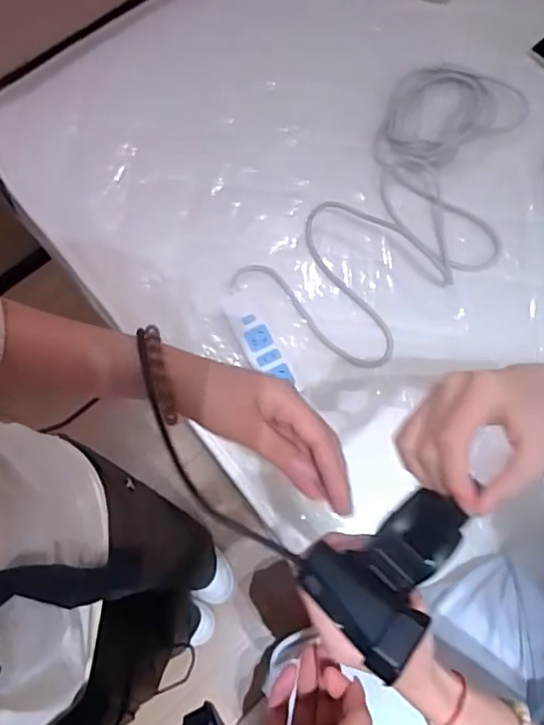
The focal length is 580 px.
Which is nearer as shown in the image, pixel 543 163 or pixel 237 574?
pixel 543 163

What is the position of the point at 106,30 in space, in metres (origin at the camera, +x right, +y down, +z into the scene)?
(-0.327, -0.656, 1.115)

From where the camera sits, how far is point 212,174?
0.98 metres

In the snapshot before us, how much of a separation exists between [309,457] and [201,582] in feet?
2.97

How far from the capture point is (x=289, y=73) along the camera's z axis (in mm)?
1029

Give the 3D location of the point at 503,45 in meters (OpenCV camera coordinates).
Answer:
(0.408, -0.562, 1.025)

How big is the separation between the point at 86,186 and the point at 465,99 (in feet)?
2.17

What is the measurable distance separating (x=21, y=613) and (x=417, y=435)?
284 mm

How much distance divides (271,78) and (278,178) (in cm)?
22.3

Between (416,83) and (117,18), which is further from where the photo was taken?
(117,18)

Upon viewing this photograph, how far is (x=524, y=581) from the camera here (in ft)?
2.19

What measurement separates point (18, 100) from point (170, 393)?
93.3 centimetres

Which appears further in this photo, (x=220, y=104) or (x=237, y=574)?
(x=237, y=574)

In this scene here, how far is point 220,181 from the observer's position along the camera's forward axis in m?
0.97

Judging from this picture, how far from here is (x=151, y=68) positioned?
1073mm

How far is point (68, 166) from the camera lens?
1.00 metres

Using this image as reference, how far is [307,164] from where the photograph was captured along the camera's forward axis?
947mm

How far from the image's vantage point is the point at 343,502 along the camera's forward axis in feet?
1.20

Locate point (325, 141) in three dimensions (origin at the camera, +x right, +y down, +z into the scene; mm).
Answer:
(88, -365, 950)

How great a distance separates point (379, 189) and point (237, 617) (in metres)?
0.87

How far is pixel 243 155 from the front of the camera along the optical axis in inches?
38.59

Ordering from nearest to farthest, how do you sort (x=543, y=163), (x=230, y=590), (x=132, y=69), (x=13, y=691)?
(x=13, y=691) < (x=543, y=163) < (x=132, y=69) < (x=230, y=590)

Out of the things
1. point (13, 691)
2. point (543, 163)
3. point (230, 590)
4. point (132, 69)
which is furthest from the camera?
point (230, 590)
